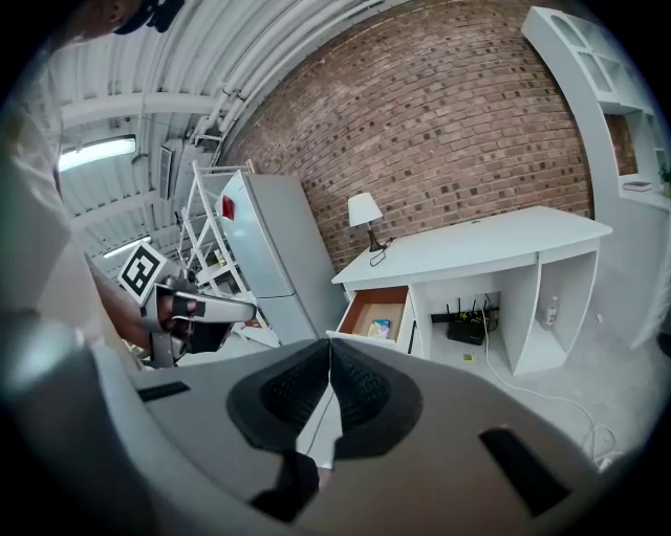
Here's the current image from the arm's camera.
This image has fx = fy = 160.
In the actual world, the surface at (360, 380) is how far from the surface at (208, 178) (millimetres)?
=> About 1805 millimetres apart.
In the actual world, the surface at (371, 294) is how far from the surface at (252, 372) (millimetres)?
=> About 806 millimetres apart.
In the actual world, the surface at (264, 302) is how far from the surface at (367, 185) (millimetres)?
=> About 1190 millimetres apart.
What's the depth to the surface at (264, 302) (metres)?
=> Depth: 1.188 metres.
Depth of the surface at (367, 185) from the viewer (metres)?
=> I'd say 1.075 metres.
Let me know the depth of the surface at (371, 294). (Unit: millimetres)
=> 814 millimetres or so.
